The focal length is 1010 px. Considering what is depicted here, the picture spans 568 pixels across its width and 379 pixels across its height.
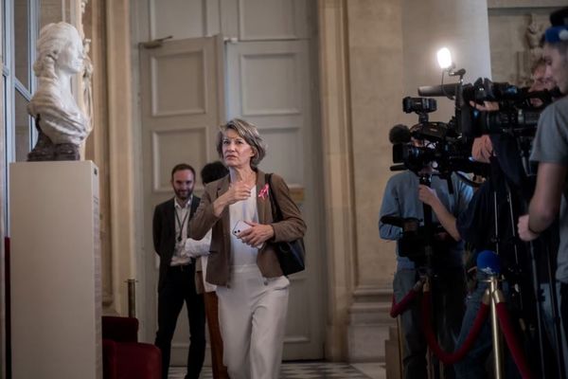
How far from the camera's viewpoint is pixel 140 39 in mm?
10211

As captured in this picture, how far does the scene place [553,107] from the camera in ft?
11.2

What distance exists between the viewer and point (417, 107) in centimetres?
573

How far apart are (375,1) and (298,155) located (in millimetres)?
1697

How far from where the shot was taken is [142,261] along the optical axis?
32.4 feet

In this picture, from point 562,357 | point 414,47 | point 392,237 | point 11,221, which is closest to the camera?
point 562,357

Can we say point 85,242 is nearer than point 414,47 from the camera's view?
Yes

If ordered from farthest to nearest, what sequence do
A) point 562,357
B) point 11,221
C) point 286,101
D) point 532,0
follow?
1. point 532,0
2. point 286,101
3. point 11,221
4. point 562,357

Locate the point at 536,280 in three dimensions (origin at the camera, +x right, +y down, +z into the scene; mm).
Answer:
(965, 349, 3855)

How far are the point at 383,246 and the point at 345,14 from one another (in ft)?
7.59

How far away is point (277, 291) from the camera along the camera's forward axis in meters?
5.10

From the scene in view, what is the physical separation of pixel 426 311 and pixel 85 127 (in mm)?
2118

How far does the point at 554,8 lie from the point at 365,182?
412 centimetres

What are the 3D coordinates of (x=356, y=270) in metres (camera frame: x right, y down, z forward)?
(0.70, 0.78, 9.68)

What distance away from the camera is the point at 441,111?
8.11m

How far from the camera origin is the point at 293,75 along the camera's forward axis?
1024 centimetres

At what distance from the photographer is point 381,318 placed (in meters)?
9.44

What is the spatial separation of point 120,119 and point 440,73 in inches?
125

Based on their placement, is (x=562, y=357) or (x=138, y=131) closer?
(x=562, y=357)

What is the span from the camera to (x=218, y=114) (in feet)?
32.6

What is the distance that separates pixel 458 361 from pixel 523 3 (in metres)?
8.52

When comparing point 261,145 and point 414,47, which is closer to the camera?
point 261,145

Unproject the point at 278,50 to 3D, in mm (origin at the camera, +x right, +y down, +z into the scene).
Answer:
(-53, -1410, 10250)
